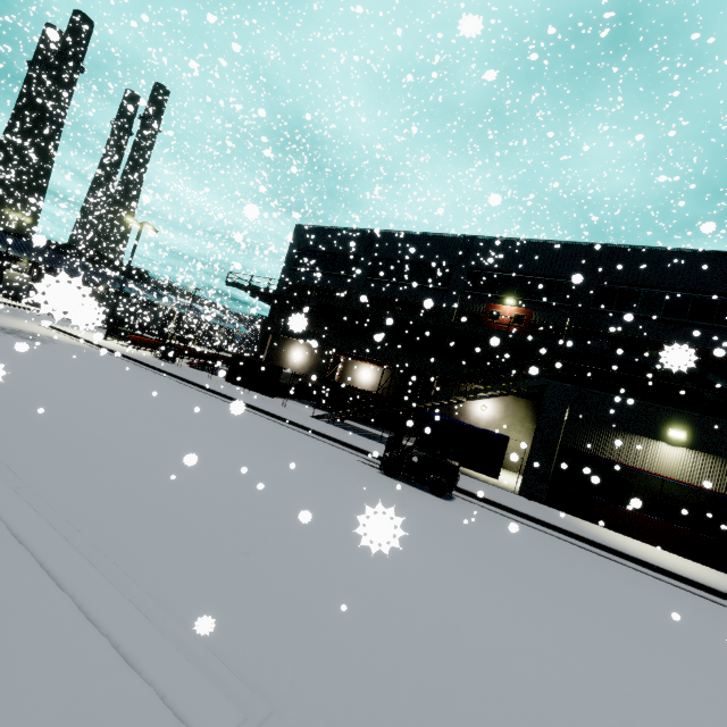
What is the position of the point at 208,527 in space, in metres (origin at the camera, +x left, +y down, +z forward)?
(2.52, 2.67, 5.92)

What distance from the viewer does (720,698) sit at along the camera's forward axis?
5344mm

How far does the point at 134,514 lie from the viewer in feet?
18.7

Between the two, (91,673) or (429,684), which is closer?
(91,673)

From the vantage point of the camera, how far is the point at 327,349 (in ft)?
99.6

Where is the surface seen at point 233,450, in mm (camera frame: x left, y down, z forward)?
(3782, 2527, 10570)

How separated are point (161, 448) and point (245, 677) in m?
6.85

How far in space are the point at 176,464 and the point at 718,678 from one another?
1063 centimetres

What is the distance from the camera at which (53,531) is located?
14.0 ft

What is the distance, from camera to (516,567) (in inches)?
315

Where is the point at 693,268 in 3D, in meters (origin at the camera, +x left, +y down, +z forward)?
(-18.51, -5.32, 20.39)

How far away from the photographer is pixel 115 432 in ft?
30.2

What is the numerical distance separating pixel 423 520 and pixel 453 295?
19651 millimetres

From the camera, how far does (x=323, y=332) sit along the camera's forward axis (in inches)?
1200

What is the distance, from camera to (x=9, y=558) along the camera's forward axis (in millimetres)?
3691

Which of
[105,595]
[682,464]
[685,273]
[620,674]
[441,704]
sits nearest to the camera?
[105,595]

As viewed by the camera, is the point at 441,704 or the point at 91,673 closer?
the point at 91,673

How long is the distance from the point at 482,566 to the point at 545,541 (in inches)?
168

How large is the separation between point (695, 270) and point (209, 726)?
2760 centimetres

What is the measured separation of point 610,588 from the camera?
836cm

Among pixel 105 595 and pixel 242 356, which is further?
pixel 242 356

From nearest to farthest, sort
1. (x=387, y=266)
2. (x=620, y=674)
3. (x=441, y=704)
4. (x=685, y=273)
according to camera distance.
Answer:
1. (x=441, y=704)
2. (x=620, y=674)
3. (x=685, y=273)
4. (x=387, y=266)

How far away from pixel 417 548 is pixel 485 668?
119 inches
